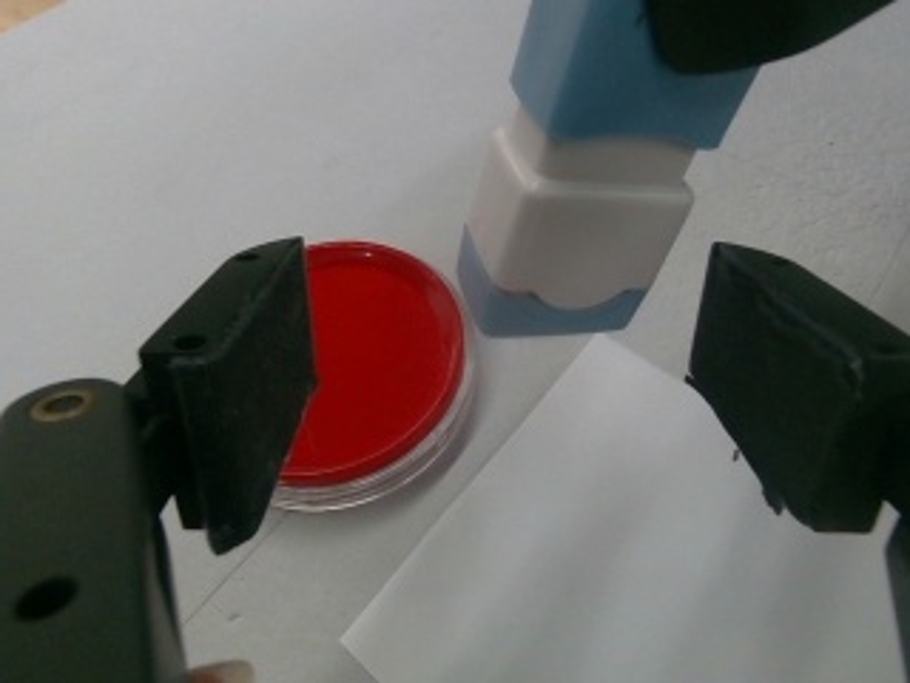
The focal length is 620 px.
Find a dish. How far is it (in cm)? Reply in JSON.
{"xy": [376, 365], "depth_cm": 16.5}
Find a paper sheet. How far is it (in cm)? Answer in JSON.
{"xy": [598, 525], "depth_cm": 14.9}
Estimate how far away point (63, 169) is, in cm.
24.1
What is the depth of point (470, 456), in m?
0.16
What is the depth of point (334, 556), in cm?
15.0
